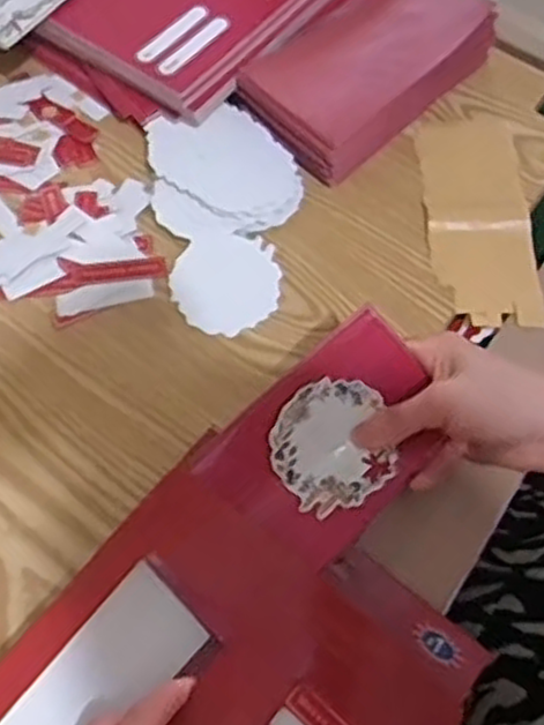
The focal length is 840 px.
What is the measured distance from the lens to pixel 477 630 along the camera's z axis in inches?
24.95

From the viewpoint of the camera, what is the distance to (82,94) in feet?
1.958

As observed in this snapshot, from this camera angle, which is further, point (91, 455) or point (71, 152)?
point (71, 152)

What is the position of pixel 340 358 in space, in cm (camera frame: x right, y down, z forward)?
(3.7, -0.3, 44.8)

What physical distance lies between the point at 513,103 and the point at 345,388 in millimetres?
277

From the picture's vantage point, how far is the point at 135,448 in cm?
48.8

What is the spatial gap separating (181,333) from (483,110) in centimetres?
27.4

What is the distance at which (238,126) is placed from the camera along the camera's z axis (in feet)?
1.874

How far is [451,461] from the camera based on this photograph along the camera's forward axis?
1.543 feet

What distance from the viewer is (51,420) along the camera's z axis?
0.498 metres

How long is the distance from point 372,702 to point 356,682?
0.011 m

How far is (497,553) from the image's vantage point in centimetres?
65.6

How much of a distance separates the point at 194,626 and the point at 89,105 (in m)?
0.361

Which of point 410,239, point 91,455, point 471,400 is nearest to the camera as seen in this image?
point 471,400

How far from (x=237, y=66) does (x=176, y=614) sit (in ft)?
1.117

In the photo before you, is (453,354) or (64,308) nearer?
(453,354)

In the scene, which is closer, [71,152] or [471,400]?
[471,400]

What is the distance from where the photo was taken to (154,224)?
54.6 cm

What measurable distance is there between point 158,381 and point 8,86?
26.6 centimetres

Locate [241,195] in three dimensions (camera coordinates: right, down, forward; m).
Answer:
(-0.020, -0.110, 0.544)

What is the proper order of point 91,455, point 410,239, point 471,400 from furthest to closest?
point 410,239 → point 91,455 → point 471,400

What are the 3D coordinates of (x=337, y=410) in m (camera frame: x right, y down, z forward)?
(0.036, 0.025, 0.451)

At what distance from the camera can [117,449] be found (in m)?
0.488
